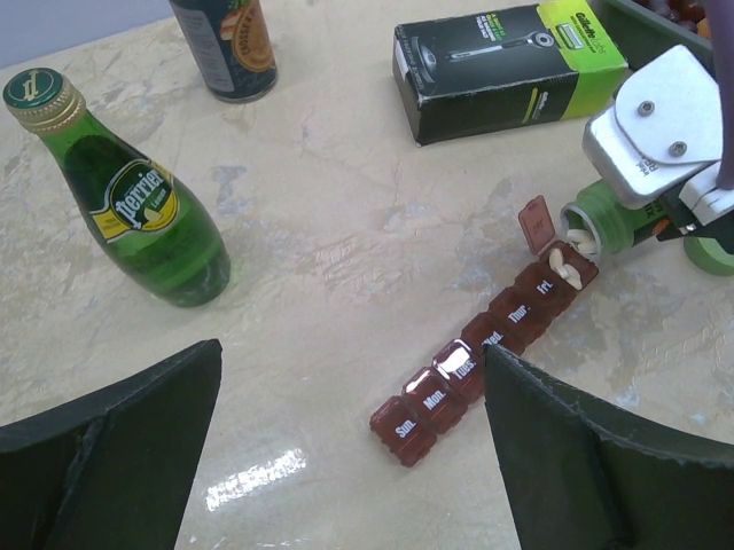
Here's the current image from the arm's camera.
After giving the photo a quarter turn to the right, is the gripper above or below the pill bottle located at <617, 228>? Above.
To make the pill bottle located at <617, 228>'s bounding box enclose the green lid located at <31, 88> as well, do you extend it on the left or right side? Left.
Within the frame, could more equal-width items be lined up side by side to the left of the green lid than to its right? No.
